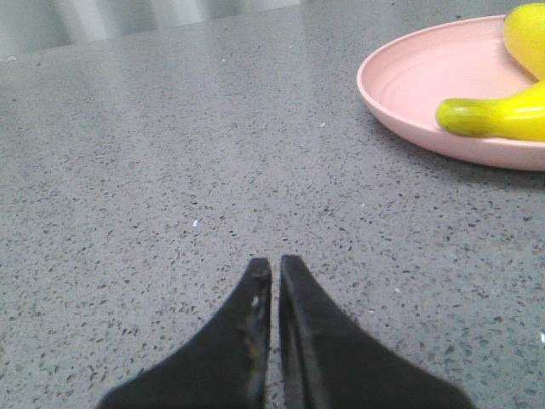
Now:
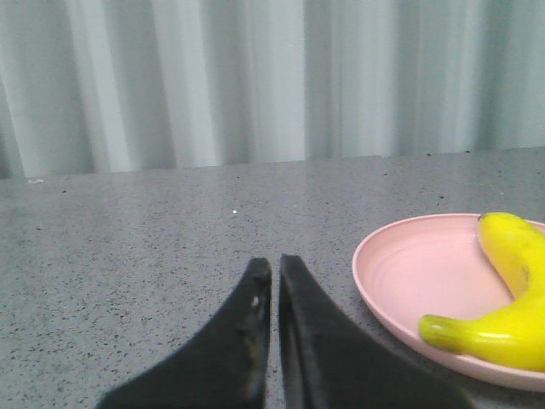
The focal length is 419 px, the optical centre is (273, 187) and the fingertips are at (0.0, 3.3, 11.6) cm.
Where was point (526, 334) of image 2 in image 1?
out of view
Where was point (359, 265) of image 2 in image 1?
[366, 79]
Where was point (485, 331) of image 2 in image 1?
[518, 107]
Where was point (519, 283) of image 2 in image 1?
out of view
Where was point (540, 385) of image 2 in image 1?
out of view
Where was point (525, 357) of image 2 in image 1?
out of view
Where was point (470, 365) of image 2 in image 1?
[498, 149]
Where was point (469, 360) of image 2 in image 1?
[497, 142]
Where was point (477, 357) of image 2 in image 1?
[507, 137]
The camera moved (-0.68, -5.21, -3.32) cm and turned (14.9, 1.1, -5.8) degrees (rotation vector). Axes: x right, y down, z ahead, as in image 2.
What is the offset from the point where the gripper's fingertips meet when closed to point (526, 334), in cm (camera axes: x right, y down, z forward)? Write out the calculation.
Match in image 1: out of view, so can't triangulate
Depth by eye ≈ 22.3 cm
Right of the camera ≈ 13.3 cm
Down from the camera ≈ 7.7 cm
Offset = (right, down, depth) - fingertips = (13.3, 7.7, 22.3) - (0.0, 3.3, 11.6) = (13.3, 4.4, 10.7) cm
Would the fingertips close on that exact spot? no
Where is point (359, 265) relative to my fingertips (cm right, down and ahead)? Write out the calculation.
Match in image 1: (366, 79)
Lens distortion: small
Without the rotation = (366, 79) rotated by (-14.9, -1.1, 5.8) degrees = (360, 199)
Disparity in y = 199 - 265 = -66 px
Pixels from centre = 199 - 187 = 12 px
Depth = (focal length * move down - pixels from centre * move ahead) / disparity = (419 * (-5.21) - 12 * (-3.32)) / (-66) = (-2182.99 - (-39.84)) / (-66) = -2143.15 / (-66) = 32.5 cm
Right of the camera = (x - centre x) * depth / focal length = (359 - 273) * 32.5 / 419 = 6.7 cm
Down from the camera = (y - centre y) * depth / focal length = (265 - 187) * 32.5 / 419 = 6.1 cm
Offset = (right, down, depth) - fingertips = (6.7, 6.1, 32.5) - (0.0, 3.3, 11.6) = (6.7, 2.8, 20.9) cm
Would the fingertips close on that exact spot? no
